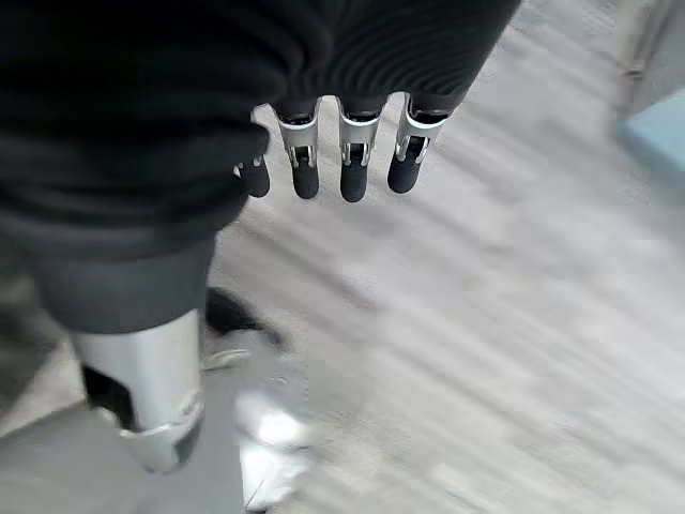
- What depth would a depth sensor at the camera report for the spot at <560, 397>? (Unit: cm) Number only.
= 66.3
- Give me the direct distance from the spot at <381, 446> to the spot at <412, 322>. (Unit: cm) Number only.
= 22.8
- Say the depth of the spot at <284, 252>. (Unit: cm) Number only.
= 62.5
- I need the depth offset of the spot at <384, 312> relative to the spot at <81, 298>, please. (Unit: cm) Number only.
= 58.1
